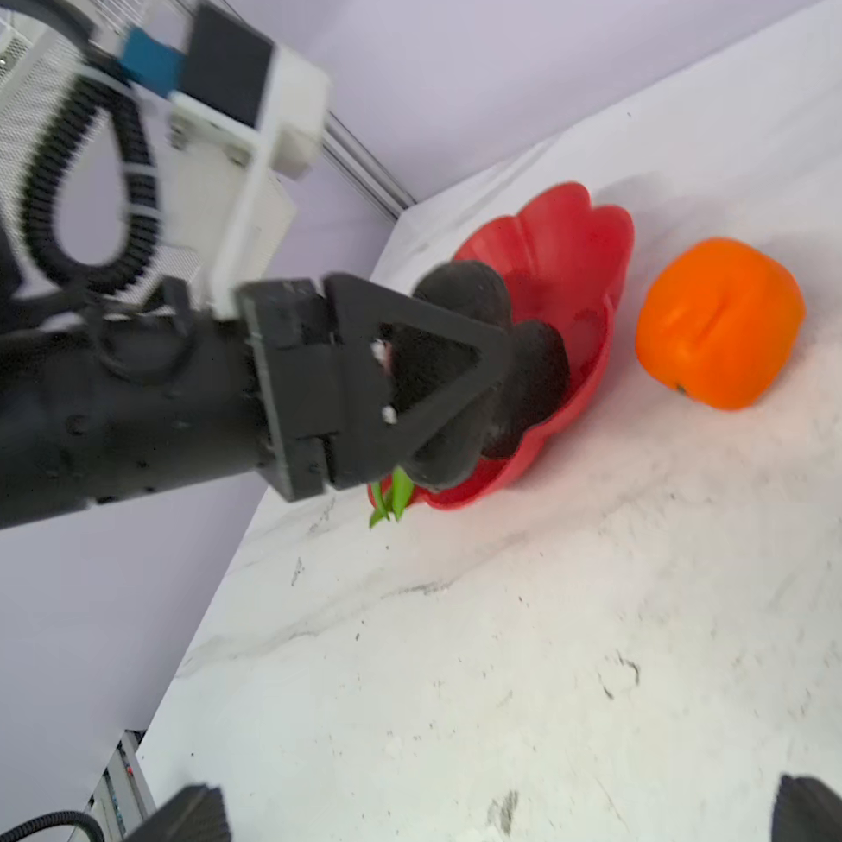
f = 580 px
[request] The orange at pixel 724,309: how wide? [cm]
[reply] approximately 7.0 cm
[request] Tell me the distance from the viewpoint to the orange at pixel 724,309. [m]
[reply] approximately 0.258 m
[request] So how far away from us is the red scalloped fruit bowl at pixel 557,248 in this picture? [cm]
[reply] approximately 44.0 cm
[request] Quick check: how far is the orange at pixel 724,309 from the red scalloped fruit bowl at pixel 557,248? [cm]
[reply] approximately 21.1 cm
